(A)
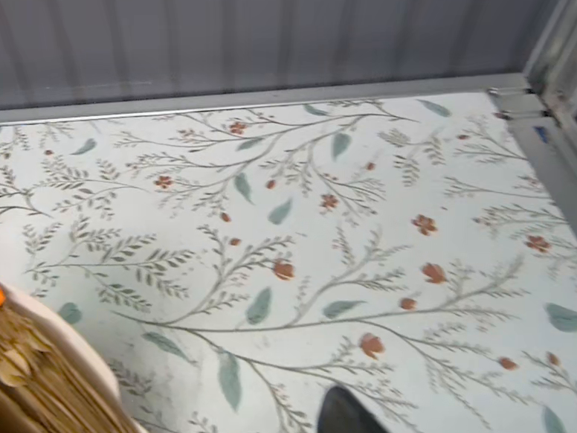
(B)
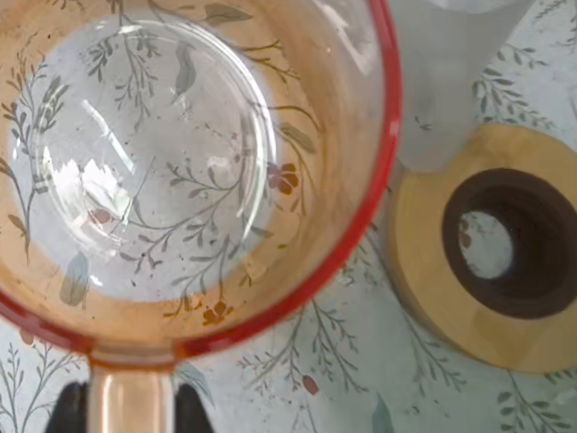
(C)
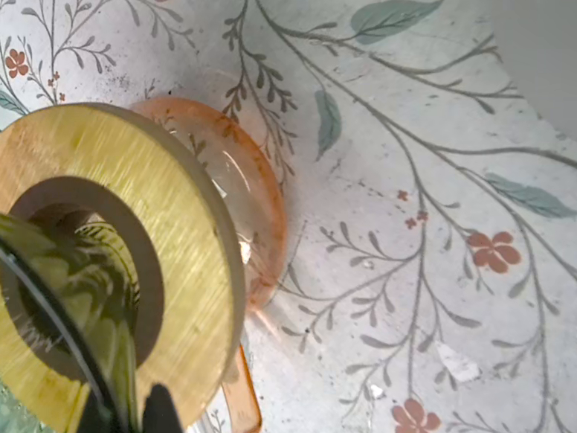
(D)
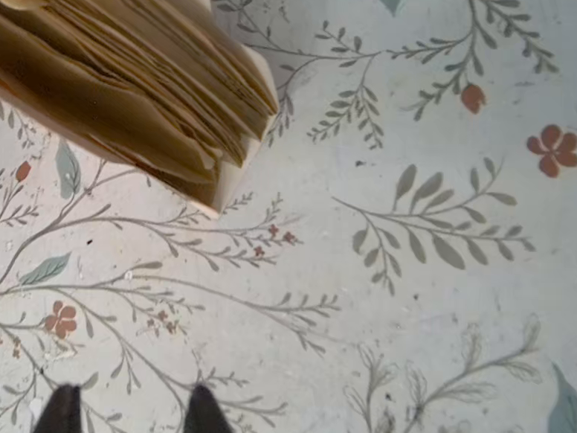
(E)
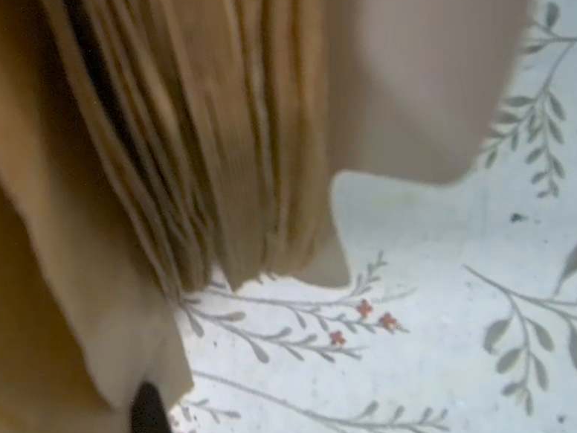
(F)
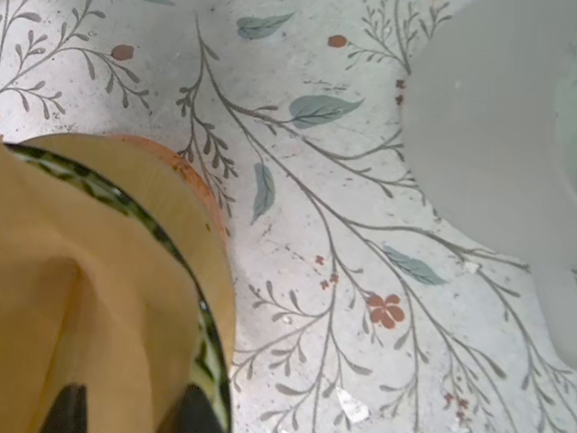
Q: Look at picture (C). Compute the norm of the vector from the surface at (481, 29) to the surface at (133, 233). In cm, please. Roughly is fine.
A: ~14cm
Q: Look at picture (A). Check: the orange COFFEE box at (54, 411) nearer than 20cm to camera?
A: No
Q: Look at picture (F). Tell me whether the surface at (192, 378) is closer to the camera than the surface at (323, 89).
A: Yes
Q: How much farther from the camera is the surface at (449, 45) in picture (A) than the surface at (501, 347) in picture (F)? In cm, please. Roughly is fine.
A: 28cm
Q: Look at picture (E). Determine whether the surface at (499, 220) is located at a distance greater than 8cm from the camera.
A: Yes
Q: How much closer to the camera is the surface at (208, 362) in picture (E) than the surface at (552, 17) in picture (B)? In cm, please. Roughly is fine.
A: 17cm
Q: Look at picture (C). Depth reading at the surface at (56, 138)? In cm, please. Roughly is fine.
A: ~14cm
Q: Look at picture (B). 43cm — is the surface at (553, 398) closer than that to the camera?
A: Yes
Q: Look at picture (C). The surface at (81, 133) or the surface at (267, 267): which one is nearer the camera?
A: The surface at (81, 133)
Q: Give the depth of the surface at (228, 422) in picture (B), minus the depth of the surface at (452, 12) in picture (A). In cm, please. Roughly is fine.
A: -26cm
